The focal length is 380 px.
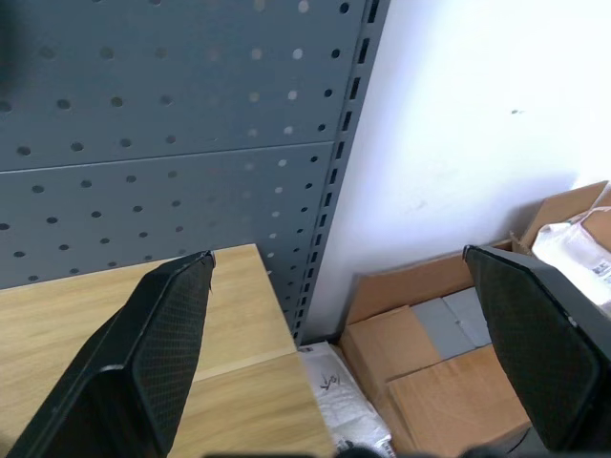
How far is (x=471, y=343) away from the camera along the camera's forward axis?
790mm

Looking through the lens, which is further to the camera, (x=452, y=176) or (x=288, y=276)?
(x=452, y=176)

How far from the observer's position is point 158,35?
8.28 inches

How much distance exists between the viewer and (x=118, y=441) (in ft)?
0.203

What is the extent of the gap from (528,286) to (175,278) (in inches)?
2.87

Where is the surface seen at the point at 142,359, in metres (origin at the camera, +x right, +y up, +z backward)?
(-0.027, -0.022, -0.063)

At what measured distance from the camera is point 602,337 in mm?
61

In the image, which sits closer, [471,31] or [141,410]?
[141,410]

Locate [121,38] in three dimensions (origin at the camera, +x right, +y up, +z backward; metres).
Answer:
(-0.098, 0.105, -0.204)

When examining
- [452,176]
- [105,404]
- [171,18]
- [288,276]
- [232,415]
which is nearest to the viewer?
[105,404]

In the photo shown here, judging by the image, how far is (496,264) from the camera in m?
0.089

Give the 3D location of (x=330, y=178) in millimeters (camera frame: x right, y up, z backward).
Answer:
(29, 49, -369)

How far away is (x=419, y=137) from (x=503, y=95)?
12.6cm

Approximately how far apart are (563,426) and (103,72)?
250 millimetres

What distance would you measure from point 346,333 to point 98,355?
771 mm

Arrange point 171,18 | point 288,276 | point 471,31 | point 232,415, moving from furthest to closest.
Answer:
point 288,276 > point 471,31 > point 232,415 > point 171,18

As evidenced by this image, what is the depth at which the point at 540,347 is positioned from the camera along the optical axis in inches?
2.86

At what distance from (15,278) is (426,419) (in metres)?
0.648

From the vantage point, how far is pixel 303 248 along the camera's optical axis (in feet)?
1.459

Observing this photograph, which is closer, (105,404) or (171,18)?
(105,404)

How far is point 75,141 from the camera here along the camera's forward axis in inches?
9.38

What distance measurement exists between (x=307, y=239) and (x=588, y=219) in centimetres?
77.2

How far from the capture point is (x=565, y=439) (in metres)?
0.066
